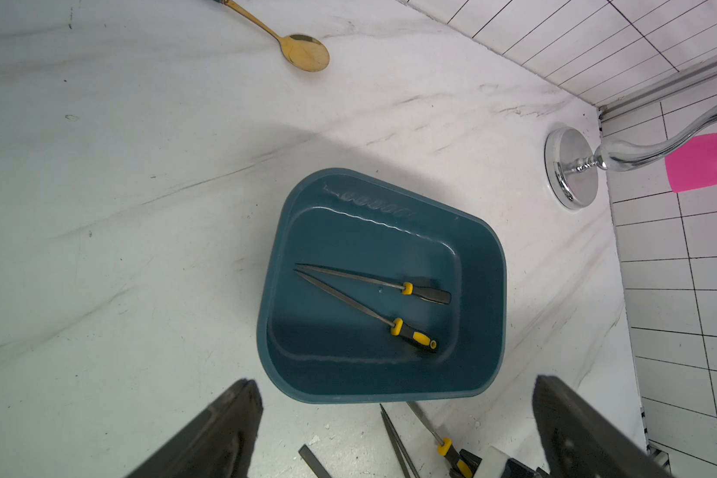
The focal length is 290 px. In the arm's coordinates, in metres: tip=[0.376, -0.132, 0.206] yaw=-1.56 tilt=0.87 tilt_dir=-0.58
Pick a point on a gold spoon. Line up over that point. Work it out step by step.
Gold spoon: at (304, 53)
Where the gripper would land: (266, 329)
Error right in the picture ≈ 0.014 m
Error up in the picture ≈ 0.256 m
Picture right, in the arm's axes = (cos(yaw), sin(yaw)) = (cos(-1.56), sin(-1.56)) = (0.011, -1.000)
Picture up, in the arm's axes = (-sin(yaw), cos(yaw)) = (1.000, 0.011)
Move = error right × picture right + error up × picture up = 0.014 × (0.011, -1.000) + 0.256 × (1.000, 0.011) = (0.256, -0.011) m
New position = tip + move = (0.376, -0.132) + (0.256, -0.011) = (0.632, -0.143) m
Distance to move = √(0.256² + (-0.011)²) = 0.256 m
Lined up before moving (within 0.02 m)? 0.256 ≥ 0.02, so no
